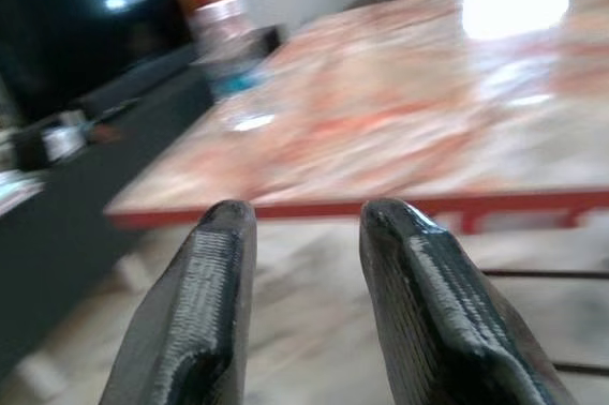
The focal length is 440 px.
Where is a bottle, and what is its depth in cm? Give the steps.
Location: (229, 43)
Opposite edges: (214, 4), (255, 128)
Size in the image = sqrt((255 - 214)^2 + (128 - 4)^2) = 131 px
True size: about 13.7 cm
Depth = focal length * true size / size in the image = 440 * 13.7 / 131 = 46.0 cm
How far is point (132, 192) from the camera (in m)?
0.436
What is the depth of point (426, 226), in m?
0.076
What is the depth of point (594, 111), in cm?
34.1
